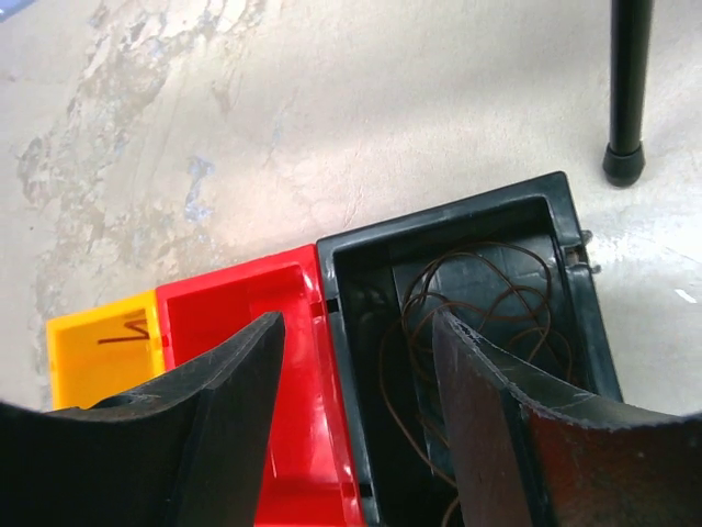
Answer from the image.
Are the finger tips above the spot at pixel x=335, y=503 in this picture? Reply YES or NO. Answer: YES
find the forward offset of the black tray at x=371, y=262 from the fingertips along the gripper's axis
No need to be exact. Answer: 8 cm
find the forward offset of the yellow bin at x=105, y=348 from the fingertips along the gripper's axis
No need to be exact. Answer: 9 cm
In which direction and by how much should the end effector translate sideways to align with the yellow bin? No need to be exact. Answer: Left 20 cm
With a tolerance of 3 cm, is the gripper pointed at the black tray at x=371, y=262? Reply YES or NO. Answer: NO
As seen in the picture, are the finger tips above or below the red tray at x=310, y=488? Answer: Above
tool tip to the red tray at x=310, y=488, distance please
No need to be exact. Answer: 21 cm
